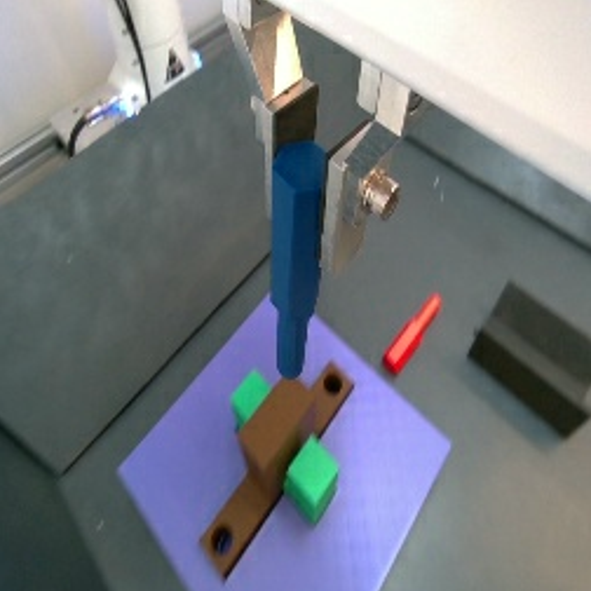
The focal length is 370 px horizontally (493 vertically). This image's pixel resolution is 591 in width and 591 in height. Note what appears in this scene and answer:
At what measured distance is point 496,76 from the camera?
63mm

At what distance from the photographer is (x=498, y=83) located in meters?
0.06

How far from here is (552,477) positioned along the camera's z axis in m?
0.39

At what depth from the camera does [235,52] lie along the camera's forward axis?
499 mm

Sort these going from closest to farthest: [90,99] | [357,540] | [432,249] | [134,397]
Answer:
[357,540]
[134,397]
[432,249]
[90,99]

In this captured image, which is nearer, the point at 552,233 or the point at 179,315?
the point at 179,315

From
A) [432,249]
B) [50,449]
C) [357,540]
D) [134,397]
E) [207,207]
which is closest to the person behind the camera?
[357,540]

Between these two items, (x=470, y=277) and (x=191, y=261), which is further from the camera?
(x=470, y=277)

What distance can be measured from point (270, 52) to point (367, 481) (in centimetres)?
29.6

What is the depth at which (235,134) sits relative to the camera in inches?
19.82

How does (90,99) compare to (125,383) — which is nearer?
(125,383)

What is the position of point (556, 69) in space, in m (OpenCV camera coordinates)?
(0.041, -0.027, 0.058)

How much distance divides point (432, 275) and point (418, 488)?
25.1 cm

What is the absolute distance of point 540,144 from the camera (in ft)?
0.20

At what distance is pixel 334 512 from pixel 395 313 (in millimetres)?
229

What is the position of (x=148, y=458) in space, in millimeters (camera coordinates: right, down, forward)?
(-143, 119, 352)

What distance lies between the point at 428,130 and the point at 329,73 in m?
0.19

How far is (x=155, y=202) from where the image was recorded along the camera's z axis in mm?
447

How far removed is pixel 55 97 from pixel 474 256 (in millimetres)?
852

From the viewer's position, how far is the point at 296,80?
139 mm

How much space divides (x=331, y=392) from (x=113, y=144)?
1.073ft

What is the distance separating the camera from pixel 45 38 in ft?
2.36

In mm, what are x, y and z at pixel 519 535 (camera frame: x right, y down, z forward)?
(222, 179, 363)
